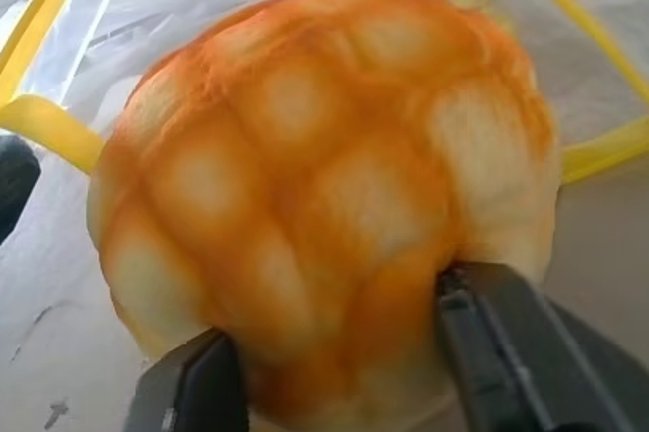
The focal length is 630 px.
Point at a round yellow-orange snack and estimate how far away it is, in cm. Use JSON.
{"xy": [346, 139], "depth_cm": 8.2}
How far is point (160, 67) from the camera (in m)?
0.10
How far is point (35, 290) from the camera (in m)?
0.22
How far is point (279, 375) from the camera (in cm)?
9.0
